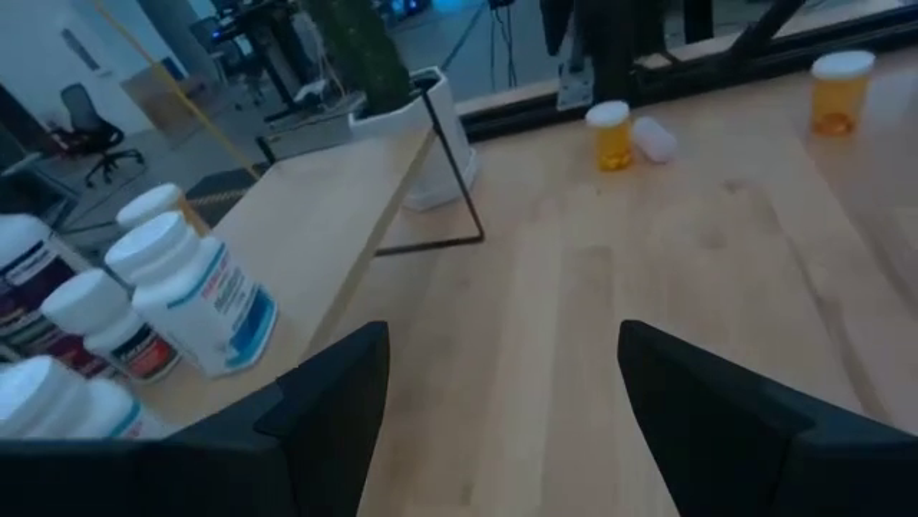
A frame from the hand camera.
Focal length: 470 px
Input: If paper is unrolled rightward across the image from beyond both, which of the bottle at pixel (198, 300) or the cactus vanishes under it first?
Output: the bottle
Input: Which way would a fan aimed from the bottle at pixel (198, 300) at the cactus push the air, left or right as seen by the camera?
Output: right
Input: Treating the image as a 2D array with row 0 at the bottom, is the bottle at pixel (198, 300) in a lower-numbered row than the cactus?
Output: yes
